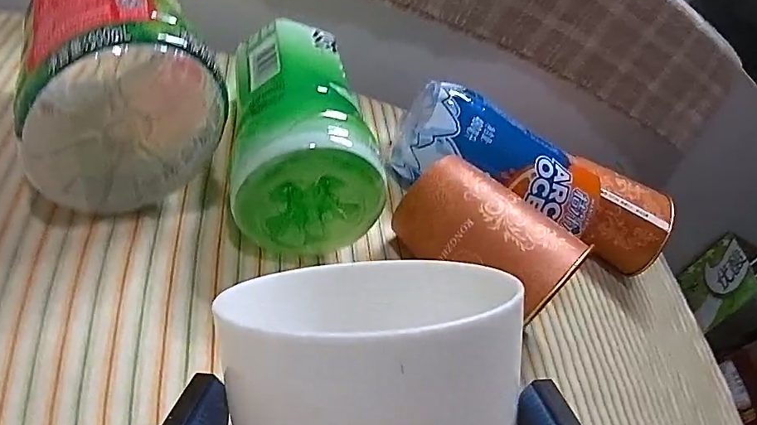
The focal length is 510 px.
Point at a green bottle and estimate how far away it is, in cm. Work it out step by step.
Location: (309, 176)
Opposite edges: (235, 134), (376, 140)
Size in the image = √((376 - 235)² + (140 - 134)²) = 141 px
Actual size ≈ 5.8 cm
Distance from the camera = focal length × actual size / size in the image = 510 × 5.8 / 141 = 21.0 cm
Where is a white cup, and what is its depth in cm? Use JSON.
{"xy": [369, 379], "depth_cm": 8.7}
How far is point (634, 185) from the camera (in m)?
0.33
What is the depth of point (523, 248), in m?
0.21
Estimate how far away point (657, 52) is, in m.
0.39
